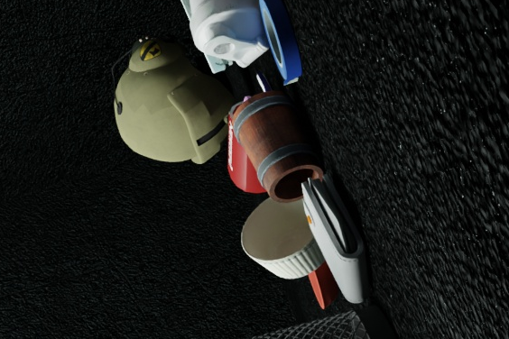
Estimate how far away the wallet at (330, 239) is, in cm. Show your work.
Edges: (308, 179), (366, 298)
True size: about 13.6 cm
Apparent size = sqrt((366 - 308)^2 + (298 - 179)^2) = 132 px
Focal length: about 830 px
Depth = focal length * true size / apparent size = 830 * 13.6 / 132 = 85.5 cm
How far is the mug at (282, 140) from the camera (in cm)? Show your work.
Edges: (241, 101), (301, 198)
True size: about 13.4 cm
Apparent size = sqrt((301 - 241)^2 + (198 - 101)^2) = 114 px
Depth = focal length * true size / apparent size = 830 * 13.4 / 114 = 97.6 cm
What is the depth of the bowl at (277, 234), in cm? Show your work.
Edges: (240, 244), (317, 244)
True size: about 9.6 cm
Apparent size = 317 - 240 = 77 px
Depth = focal length * true size / apparent size = 830 * 9.6 / 77 = 103.5 cm
